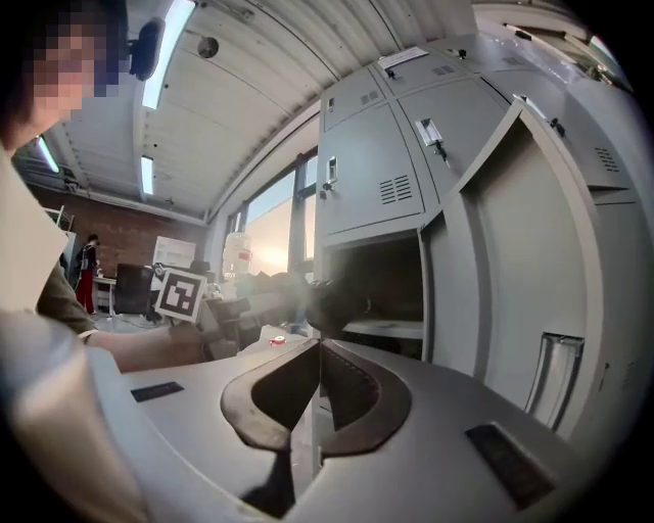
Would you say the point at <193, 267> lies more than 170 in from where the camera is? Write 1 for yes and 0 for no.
0
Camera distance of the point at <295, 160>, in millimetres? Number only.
1999
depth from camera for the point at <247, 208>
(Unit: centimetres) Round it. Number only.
292
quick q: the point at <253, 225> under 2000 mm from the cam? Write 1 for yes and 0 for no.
0
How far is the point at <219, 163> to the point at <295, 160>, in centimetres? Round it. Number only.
151
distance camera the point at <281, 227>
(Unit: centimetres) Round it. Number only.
198
